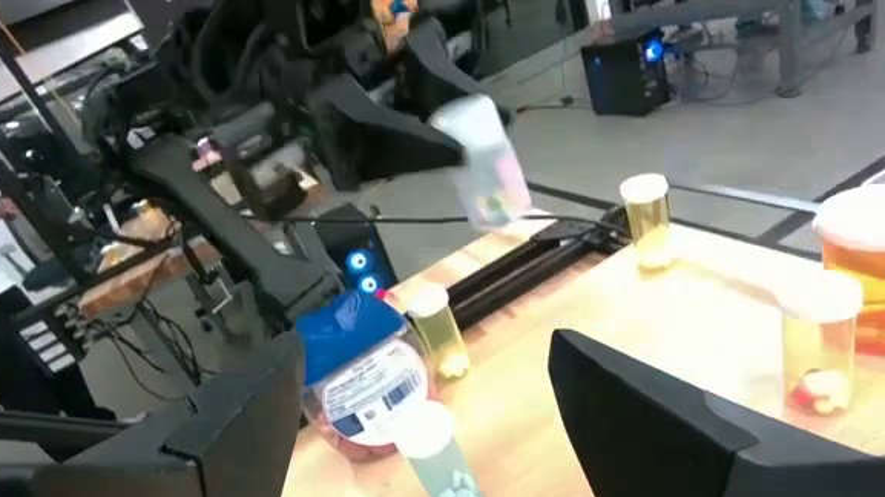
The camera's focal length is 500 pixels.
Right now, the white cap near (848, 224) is 8.3 in from the gripper tips.
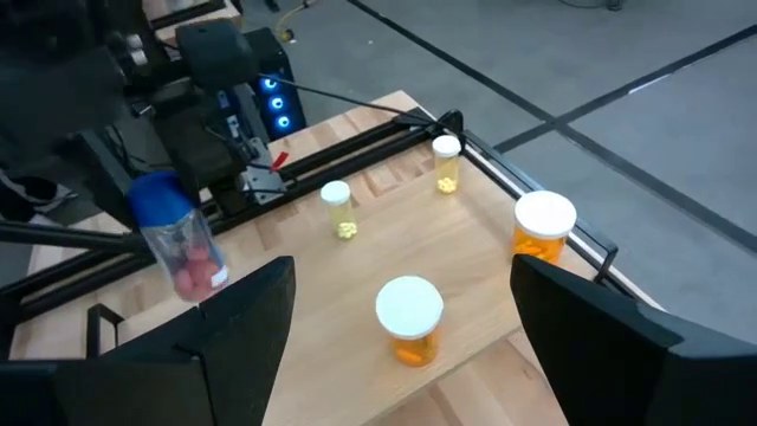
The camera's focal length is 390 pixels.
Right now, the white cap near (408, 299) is 6.3 in from the gripper tips.
